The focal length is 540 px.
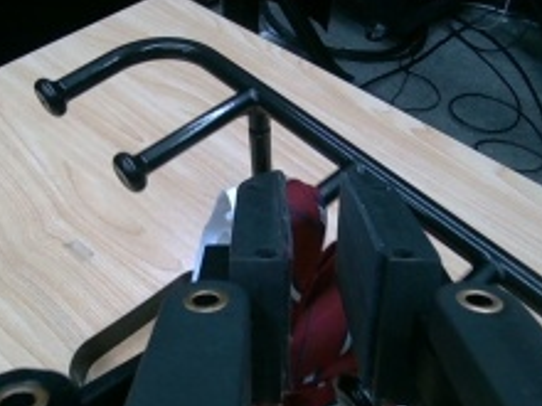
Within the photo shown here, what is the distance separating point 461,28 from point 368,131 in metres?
1.477

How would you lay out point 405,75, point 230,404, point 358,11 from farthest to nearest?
1. point 358,11
2. point 405,75
3. point 230,404

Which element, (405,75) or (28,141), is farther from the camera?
(405,75)

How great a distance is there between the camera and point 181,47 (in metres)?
0.186

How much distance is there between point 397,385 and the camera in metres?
0.081

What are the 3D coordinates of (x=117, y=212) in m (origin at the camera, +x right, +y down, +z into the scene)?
(-0.110, 0.007, 0.383)

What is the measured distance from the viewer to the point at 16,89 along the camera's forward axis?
1.553ft

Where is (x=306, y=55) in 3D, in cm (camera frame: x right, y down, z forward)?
(10.1, -41.8, 151.3)

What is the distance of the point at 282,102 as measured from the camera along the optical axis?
0.549ft

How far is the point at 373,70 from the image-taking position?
157.6 cm

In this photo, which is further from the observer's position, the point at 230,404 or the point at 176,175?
the point at 176,175

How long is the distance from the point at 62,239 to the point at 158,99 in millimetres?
159

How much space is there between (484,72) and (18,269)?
1.523 meters

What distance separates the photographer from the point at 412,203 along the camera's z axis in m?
0.138

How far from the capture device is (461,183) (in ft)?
1.338

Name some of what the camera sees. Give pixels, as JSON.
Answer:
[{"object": "red cloth", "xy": [314, 330]}]

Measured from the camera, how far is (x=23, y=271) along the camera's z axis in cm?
35.0

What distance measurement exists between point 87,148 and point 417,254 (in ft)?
1.280
